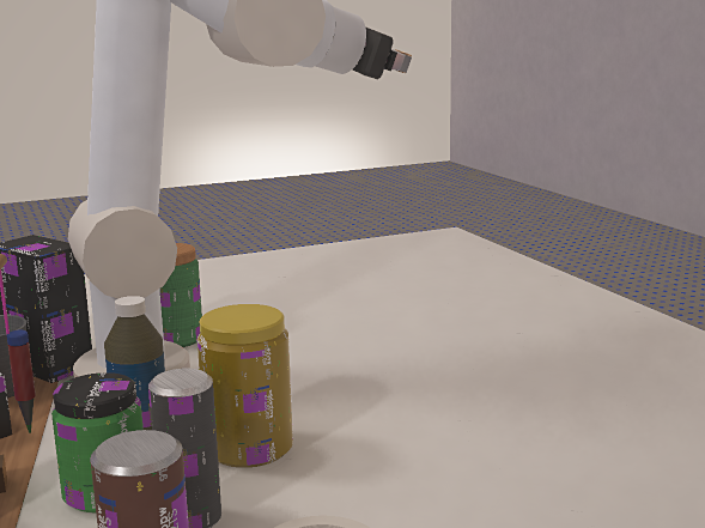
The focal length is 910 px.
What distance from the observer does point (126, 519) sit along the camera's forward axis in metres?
0.64

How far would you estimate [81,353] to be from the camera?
1.11 m

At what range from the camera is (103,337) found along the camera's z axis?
40.41 inches

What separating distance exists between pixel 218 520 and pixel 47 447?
250mm

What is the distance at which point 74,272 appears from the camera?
1.08 m

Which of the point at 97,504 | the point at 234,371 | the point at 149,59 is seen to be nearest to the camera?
the point at 97,504

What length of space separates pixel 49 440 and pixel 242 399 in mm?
238

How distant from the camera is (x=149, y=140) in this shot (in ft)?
3.22

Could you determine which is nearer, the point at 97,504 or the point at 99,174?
the point at 97,504

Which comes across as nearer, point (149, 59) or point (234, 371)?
point (234, 371)

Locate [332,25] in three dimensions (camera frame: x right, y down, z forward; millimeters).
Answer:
(-23, -265, 1012)

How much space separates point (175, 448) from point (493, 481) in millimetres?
327

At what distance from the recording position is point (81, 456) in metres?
0.78

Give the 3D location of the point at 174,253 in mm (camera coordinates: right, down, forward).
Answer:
(-197, -12, 1001)

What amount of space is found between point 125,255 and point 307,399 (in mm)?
259

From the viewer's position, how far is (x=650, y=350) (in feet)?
3.79

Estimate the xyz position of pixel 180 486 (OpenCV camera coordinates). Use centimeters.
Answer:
(-12.6, 16.2, 66.0)

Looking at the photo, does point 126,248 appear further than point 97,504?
Yes

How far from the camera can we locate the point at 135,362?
914mm

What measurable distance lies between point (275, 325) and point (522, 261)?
0.79 meters

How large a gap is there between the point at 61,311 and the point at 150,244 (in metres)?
0.17

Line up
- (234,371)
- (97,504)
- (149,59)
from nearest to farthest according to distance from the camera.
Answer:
(97,504) < (234,371) < (149,59)

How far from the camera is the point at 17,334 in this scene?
749 mm
